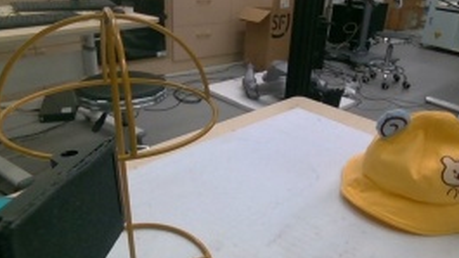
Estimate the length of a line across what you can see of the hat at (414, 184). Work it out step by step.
Actual size ≈ 15.2 cm
Edges: (414, 113), (414, 232)
Size in the image = 232 − 113 = 119 px
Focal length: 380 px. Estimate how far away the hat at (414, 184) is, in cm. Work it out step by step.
Depth = focal length × actual size / size in the image = 380 × 15.2 / 119 = 48.5 cm
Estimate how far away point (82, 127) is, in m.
2.06
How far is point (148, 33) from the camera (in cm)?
266.5
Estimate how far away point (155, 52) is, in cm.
274.9
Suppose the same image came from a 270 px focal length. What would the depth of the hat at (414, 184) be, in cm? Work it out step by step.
Depth = focal length × actual size / size in the image = 270 × 15.2 / 119 = 34.5 cm
